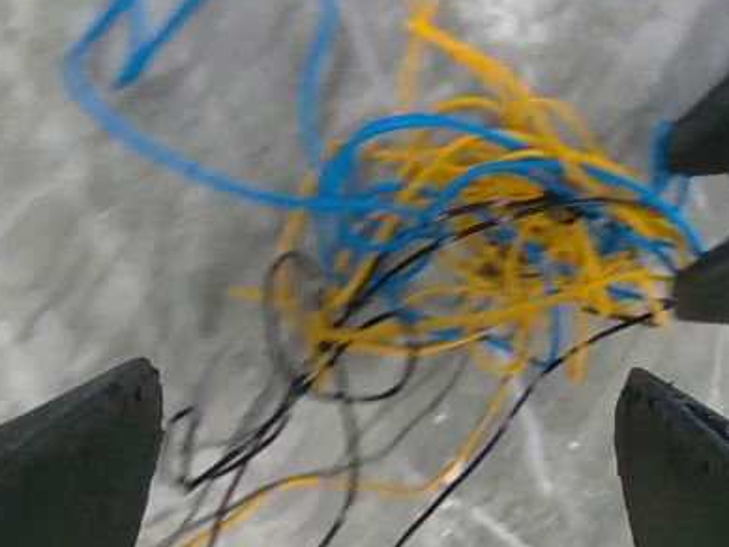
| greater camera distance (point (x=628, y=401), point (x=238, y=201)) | point (x=238, y=201) |
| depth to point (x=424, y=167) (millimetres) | 202 |
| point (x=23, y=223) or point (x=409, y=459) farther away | point (x=409, y=459) |
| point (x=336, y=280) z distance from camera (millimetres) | 202 |
